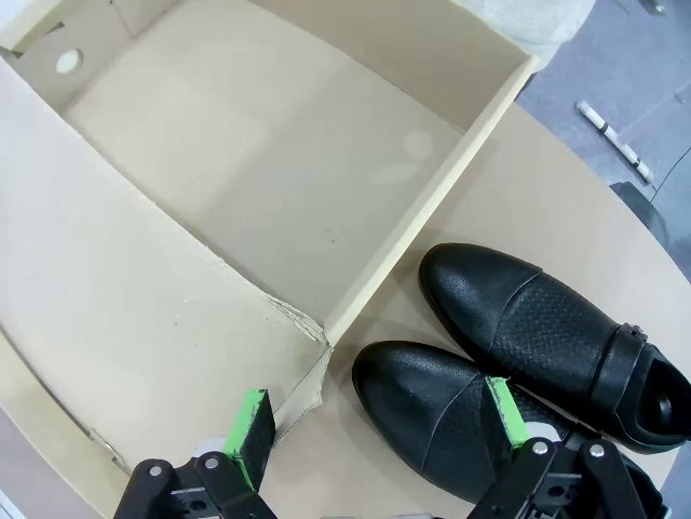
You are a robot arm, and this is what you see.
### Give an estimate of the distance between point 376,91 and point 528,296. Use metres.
0.208

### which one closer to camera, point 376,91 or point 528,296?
point 528,296

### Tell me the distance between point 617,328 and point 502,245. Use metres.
0.115

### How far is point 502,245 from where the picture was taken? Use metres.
0.302

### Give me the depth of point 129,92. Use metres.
0.294

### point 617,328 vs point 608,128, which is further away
point 608,128

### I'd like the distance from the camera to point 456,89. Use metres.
0.269

